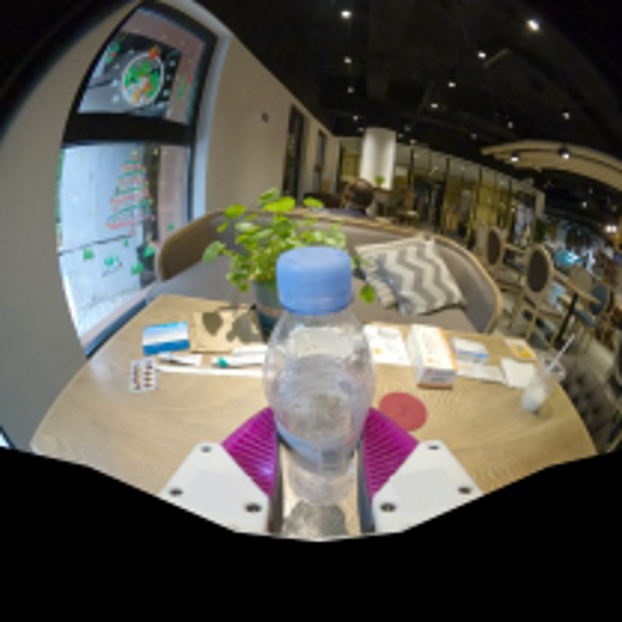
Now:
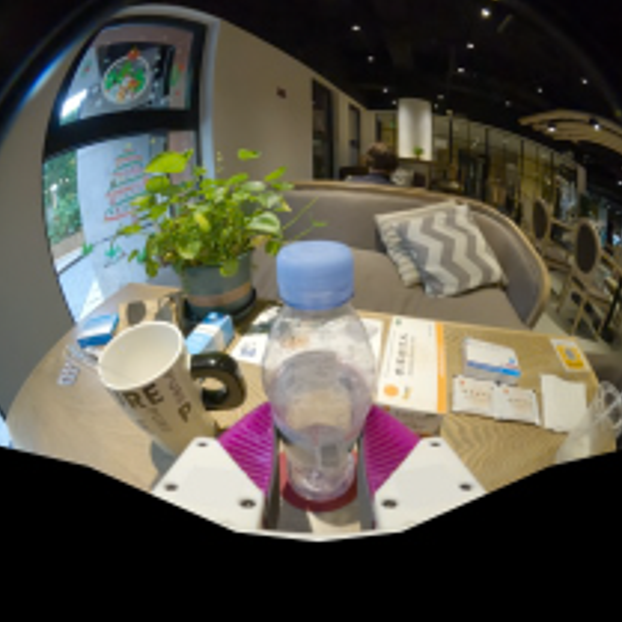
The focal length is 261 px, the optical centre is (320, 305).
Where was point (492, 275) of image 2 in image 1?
[453, 297]
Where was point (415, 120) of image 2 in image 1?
[379, 149]
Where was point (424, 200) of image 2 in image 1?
[397, 235]
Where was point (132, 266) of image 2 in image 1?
[128, 277]
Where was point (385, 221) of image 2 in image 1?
[364, 252]
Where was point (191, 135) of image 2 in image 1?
[188, 151]
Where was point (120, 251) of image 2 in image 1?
[118, 261]
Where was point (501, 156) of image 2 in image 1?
[459, 184]
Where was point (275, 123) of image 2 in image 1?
[256, 147]
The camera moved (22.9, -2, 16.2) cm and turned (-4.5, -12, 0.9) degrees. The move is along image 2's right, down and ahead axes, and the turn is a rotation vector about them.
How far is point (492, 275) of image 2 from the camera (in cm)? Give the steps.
In image 1: (453, 297)
Lens distortion: too large to triangulate
Depth by eye ≈ 92.3 cm
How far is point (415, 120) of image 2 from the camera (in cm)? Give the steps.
In image 1: (379, 149)
Lens distortion: too large to triangulate
Depth by eye ≈ 366.4 cm
